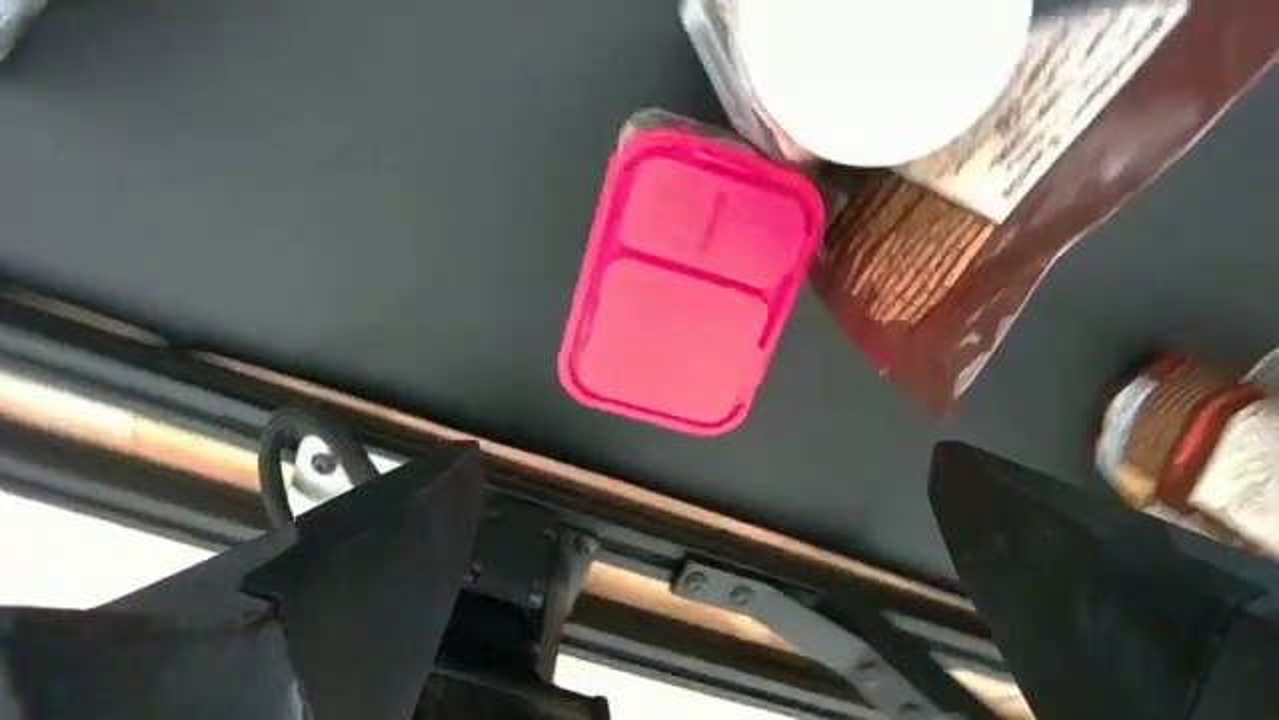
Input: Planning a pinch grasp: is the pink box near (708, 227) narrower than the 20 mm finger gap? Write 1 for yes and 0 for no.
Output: 0
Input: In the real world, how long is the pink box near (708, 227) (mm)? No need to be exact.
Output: 66 mm
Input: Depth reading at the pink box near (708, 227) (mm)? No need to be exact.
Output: 139 mm
